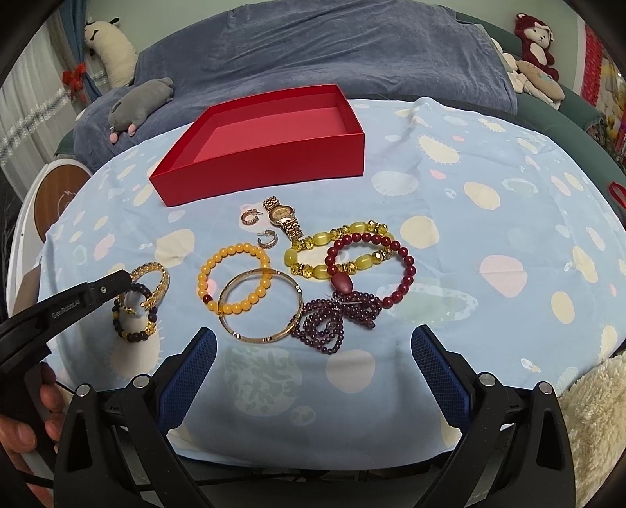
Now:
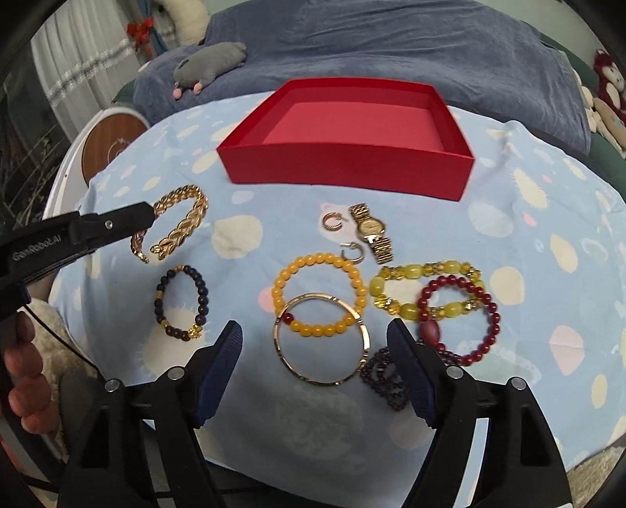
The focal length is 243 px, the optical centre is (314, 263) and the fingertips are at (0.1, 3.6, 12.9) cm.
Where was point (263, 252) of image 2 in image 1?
[197, 253]
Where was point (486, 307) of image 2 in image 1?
[397, 253]
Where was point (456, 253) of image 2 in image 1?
[362, 216]
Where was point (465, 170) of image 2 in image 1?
[359, 145]
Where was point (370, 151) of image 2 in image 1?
[275, 149]
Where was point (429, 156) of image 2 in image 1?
[325, 142]
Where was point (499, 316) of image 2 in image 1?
[411, 258]
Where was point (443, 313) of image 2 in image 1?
[353, 266]
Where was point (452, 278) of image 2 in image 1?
[356, 235]
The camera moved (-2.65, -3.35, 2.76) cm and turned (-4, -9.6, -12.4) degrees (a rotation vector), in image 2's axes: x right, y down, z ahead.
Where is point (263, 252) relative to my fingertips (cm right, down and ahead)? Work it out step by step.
Match in image 1: (197, 253)
Lens distortion: too large to triangulate
Depth ≈ 19.1 cm
Right of the camera = (x - centre x) · depth / focal length = (263 - 314) · 19.1 / 243 = -4.0 cm
Down from the camera = (y - centre y) · depth / focal length = (252 - 263) · 19.1 / 243 = -0.9 cm
Offset = (right, down, depth) - fingertips = (-4.0, -0.9, 19.1) - (0.1, 3.6, 12.9) = (-4.1, -4.5, 6.2) cm
Would closing now pinch that exact spot? no
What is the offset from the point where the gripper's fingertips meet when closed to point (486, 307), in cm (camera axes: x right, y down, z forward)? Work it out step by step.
Match in image 1: (397, 253)
Lens distortion: too large to triangulate
Depth ≈ 13.9 cm
Right of the camera ≈ 12.2 cm
Down from the camera ≈ 3.2 cm
Offset = (right, down, depth) - fingertips = (12.2, 3.2, 13.9) - (0.1, 3.6, 12.9) = (12.1, -0.4, 1.0) cm
Would closing now pinch that exact spot? no
